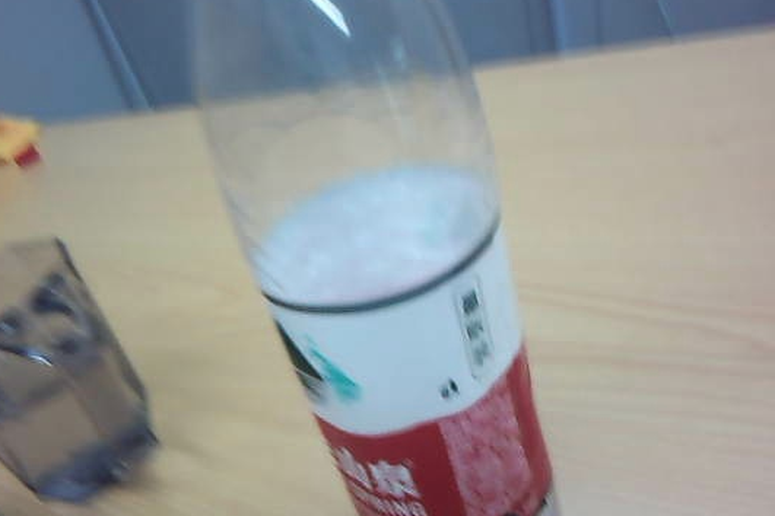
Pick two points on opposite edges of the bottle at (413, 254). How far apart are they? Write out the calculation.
Real span ~ 5.6 cm
Endpoints: (264, 295), (501, 231)
Apparent span = sqrt((501 - 264)**2 + (295 - 231)**2) = 245 px
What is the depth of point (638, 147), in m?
0.425
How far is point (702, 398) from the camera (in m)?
0.253
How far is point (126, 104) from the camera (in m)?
2.656
